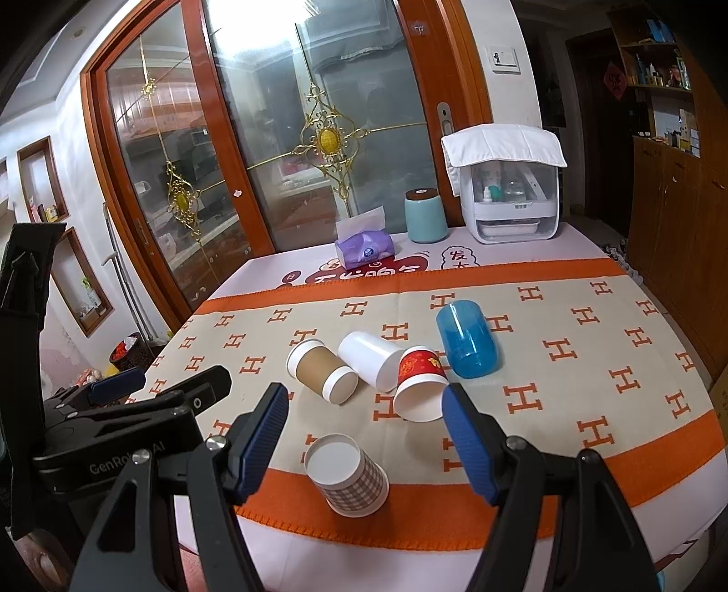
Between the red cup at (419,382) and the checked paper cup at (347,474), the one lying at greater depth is the red cup.
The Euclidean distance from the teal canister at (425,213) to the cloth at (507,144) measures 279 millimeters.
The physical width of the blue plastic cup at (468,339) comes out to 66 millimeters.
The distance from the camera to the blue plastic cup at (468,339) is 337 millimeters.
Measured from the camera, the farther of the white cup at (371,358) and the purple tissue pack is the purple tissue pack.
